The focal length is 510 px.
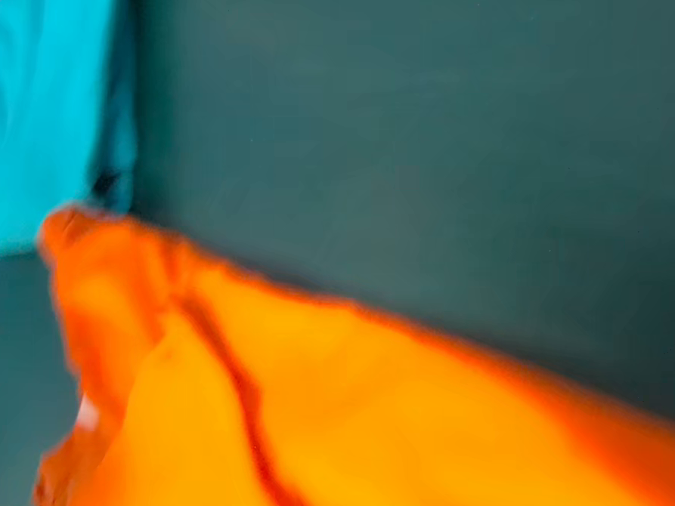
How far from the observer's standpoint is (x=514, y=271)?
0.137 metres

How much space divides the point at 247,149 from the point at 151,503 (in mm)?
158

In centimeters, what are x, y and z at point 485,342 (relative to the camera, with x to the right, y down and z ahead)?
(4.4, 2.4, 14.1)

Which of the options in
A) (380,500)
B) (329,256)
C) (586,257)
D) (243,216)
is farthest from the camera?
(243,216)

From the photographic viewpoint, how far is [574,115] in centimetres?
12.9

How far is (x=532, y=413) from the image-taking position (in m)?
0.120

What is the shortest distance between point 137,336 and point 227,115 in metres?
0.108

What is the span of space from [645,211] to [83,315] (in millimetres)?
273

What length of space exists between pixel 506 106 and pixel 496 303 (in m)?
0.054

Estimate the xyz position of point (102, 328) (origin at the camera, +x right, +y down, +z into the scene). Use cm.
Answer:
(-11.7, 3.7, 28.3)

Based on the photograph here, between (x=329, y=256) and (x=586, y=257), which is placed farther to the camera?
(x=329, y=256)

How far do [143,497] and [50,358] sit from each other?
0.181 m

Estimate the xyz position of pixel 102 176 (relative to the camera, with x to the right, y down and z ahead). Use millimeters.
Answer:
(-131, -40, 321)

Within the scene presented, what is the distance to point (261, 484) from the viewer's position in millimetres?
181

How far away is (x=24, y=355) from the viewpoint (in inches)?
17.00

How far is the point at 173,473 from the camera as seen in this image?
0.766ft

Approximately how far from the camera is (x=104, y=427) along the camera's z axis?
0.291 meters

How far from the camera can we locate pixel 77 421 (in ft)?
1.083

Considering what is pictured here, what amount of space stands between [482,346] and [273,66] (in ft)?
0.500

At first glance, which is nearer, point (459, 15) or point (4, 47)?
point (459, 15)

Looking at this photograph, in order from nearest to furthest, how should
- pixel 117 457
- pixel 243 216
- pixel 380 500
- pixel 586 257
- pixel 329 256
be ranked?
pixel 586 257 < pixel 380 500 < pixel 329 256 < pixel 243 216 < pixel 117 457

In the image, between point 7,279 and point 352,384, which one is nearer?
point 352,384

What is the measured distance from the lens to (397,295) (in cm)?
16.8
